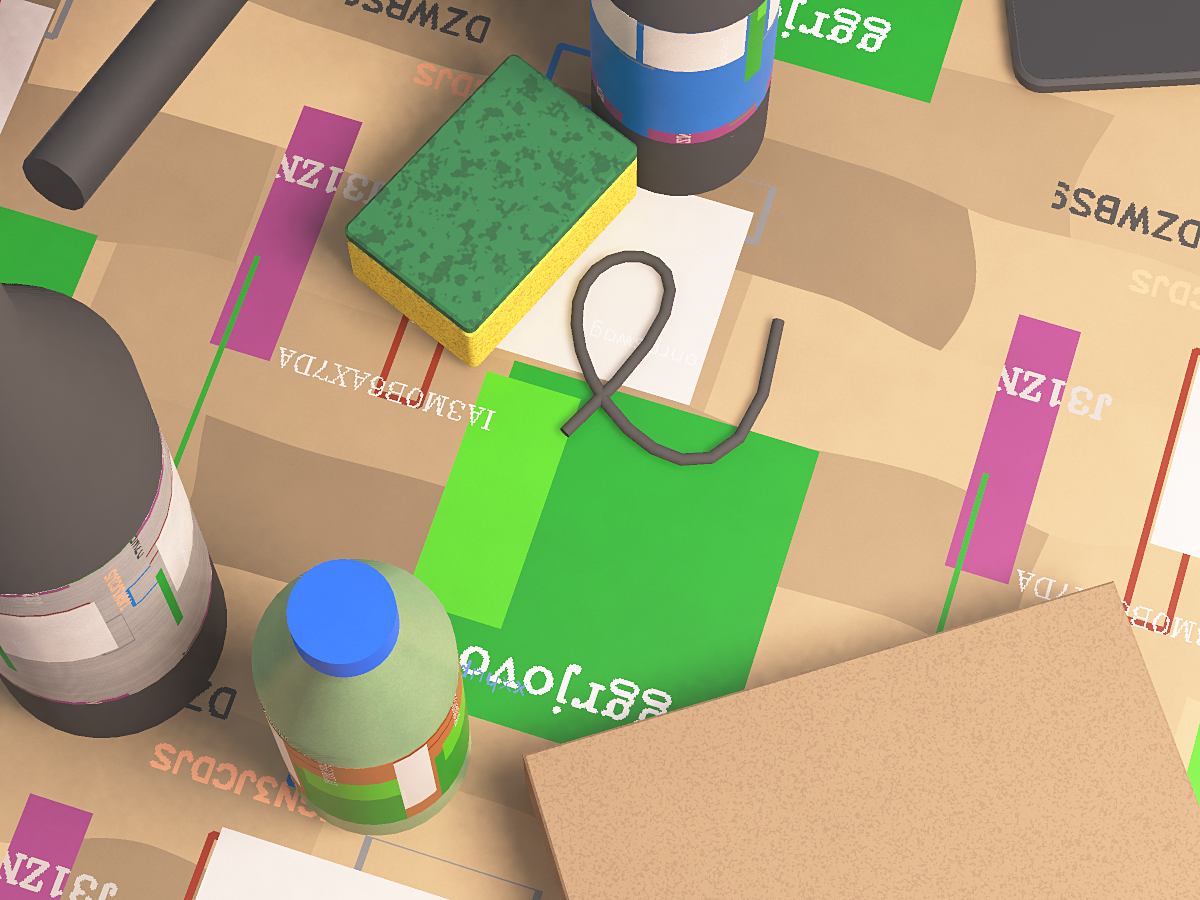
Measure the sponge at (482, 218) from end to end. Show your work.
Physical size: about 9.1 cm
Edges: (399, 309), (586, 107)
Size in pixels = sqrt((586 - 399)^2 + (309 - 107)^2) = 275 px
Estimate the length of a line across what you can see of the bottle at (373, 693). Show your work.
Physical size: about 5.6 cm
Edges: (269, 723), (460, 669)
Size in pixels = sqrt((460 - 269)^2 + (723 - 669)^2) = 198 px
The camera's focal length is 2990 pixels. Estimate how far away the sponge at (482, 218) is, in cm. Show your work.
Distance from the camera = focal length * physical size / size in pixels = 2990 * 9.1 / 275 = 98.9 cm
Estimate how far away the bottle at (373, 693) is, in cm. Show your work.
Distance from the camera = focal length * physical size / size in pixels = 2990 * 5.6 / 198 = 84.6 cm
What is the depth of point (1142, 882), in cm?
89.7
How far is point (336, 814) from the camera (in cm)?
92.0
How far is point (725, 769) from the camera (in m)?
0.909
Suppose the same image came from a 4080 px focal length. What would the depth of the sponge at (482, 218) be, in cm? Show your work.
Distance from the camera = focal length * physical size / size in pixels = 4080 * 9.1 / 275 = 135.0 cm
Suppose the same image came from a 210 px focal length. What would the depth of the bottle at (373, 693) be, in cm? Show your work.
Distance from the camera = focal length * physical size / size in pixels = 210 * 5.6 / 198 = 5.9 cm
